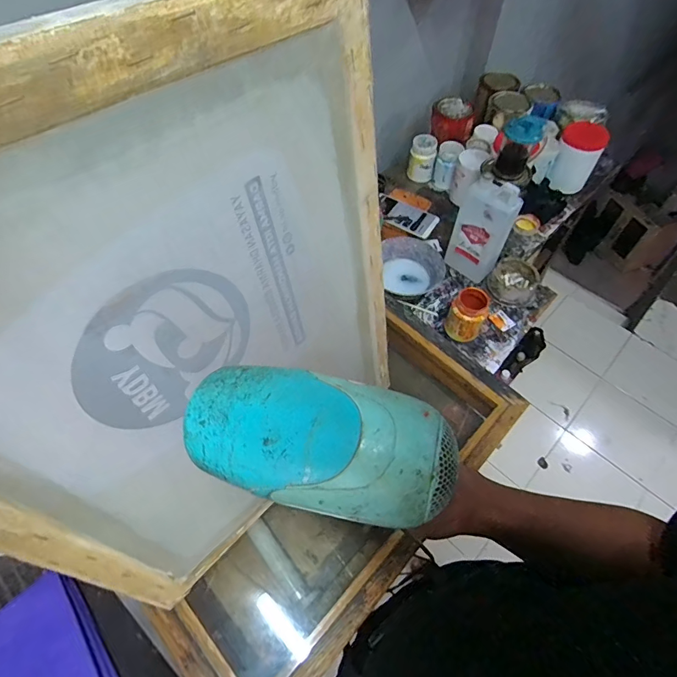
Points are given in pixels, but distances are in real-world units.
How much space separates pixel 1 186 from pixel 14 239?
0.075ft

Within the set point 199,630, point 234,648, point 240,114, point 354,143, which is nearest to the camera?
point 240,114

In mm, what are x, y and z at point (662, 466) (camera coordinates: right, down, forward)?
(1160, 458, 1454)

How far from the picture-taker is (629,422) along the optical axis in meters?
1.516

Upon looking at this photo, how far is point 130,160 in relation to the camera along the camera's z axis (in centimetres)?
19.9

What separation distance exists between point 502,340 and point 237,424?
694 millimetres

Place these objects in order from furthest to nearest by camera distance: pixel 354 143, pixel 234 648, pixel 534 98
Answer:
1. pixel 534 98
2. pixel 234 648
3. pixel 354 143

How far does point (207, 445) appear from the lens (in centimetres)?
21.8

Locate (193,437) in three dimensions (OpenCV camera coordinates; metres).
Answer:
(-0.077, 0.052, 0.221)

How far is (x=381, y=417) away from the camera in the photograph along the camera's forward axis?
0.199 metres

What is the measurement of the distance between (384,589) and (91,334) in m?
0.398

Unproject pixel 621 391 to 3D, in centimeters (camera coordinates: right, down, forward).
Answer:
(108.7, 20.3, 155.5)

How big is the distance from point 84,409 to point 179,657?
331mm

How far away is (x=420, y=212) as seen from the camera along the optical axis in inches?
35.26

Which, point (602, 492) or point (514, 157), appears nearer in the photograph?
point (514, 157)

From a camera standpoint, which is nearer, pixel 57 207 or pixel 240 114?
pixel 57 207

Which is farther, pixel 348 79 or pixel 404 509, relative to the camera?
pixel 348 79

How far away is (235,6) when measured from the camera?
0.196 meters

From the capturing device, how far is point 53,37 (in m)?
0.159

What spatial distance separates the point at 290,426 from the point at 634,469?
5.601ft

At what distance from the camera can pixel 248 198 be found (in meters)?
0.255

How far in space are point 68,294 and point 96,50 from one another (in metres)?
0.111

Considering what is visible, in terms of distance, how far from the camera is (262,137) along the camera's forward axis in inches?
9.51
